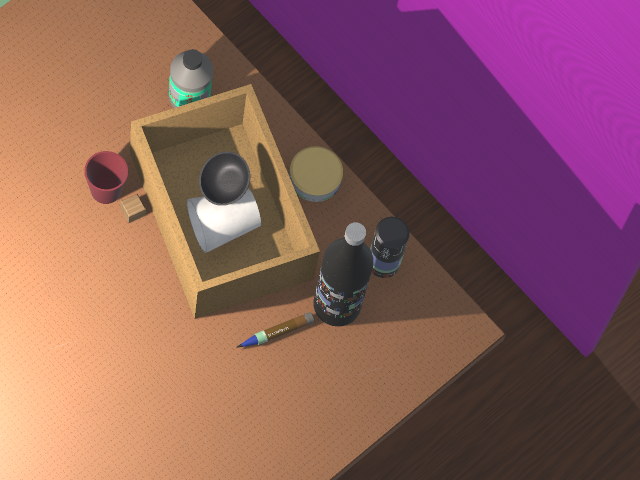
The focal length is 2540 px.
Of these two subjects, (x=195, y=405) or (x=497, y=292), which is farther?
(x=497, y=292)

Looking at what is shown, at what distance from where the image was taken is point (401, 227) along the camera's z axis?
3.91 meters

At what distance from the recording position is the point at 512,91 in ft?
14.11

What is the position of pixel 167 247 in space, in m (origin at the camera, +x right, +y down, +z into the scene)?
(-0.240, 0.012, 4.005)

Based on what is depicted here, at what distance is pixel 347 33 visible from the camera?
4.72m

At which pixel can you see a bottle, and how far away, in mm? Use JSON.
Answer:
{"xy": [190, 78], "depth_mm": 4004}

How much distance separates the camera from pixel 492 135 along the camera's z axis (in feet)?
14.71

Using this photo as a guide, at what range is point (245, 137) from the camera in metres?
4.09

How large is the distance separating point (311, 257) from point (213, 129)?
305 mm

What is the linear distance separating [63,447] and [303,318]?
42.4 centimetres

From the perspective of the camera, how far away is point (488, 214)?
472.6 cm

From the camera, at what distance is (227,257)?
157.93 inches

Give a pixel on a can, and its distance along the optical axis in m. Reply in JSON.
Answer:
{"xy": [389, 246], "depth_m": 3.902}

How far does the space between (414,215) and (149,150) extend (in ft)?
3.39

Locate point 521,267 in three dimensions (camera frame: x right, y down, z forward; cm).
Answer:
(37.7, 5.1, 476.1)

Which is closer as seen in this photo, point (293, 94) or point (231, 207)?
point (231, 207)

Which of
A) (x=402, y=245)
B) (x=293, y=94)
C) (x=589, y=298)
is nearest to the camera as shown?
(x=402, y=245)

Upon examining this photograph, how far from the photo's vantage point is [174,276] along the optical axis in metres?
4.00

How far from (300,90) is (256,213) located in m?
1.01
